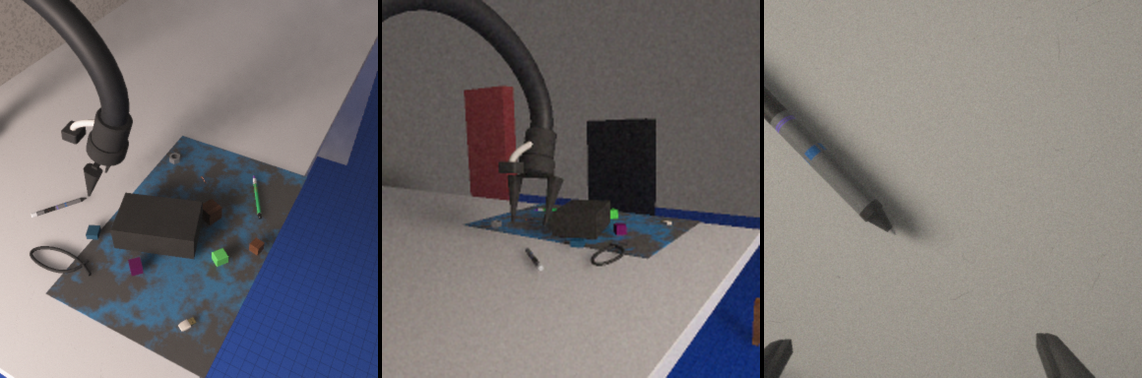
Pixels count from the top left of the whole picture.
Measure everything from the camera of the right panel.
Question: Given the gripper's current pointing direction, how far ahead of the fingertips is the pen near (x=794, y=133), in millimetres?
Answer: 63 millimetres or so.

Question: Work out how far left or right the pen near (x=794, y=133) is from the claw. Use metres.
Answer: From here, 0.057 metres left.

